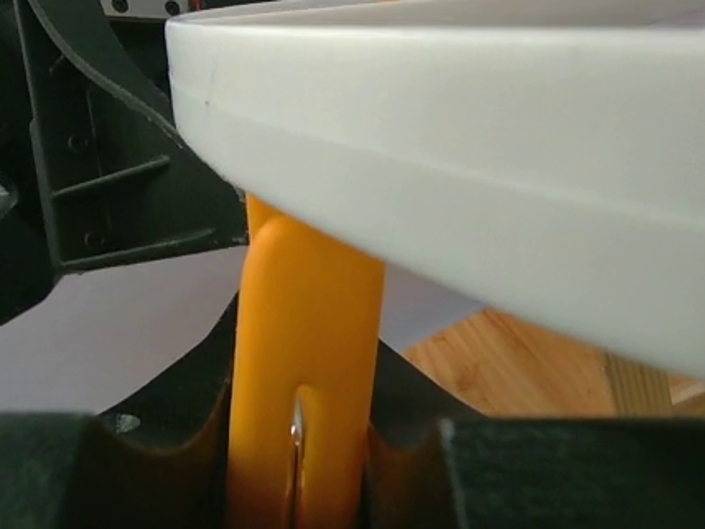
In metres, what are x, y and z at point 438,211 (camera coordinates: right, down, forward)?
(0.008, -0.005, 0.061)

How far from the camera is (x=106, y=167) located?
0.614ft

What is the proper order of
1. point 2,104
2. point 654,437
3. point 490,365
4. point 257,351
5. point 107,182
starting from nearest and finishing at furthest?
point 654,437, point 257,351, point 107,182, point 2,104, point 490,365

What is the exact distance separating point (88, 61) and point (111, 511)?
0.156m

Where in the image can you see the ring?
(522, 155)

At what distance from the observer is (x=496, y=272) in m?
0.058

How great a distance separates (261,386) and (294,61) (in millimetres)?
38

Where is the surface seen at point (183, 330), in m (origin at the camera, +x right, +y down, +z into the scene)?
(-0.230, 0.089, 0.860)

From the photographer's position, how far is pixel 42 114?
0.182 m

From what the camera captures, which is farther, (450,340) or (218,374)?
(450,340)

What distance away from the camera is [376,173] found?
6.6 cm

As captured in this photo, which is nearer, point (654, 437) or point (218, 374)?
point (654, 437)

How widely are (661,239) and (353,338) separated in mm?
38

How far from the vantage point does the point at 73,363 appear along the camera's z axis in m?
0.848

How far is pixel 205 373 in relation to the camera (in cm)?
9.2

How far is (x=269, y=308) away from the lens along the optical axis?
75 mm

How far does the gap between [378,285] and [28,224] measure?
10.39 inches

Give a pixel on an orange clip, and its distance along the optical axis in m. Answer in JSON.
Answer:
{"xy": [308, 320], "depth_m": 0.076}

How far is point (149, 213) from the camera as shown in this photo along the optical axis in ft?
0.564
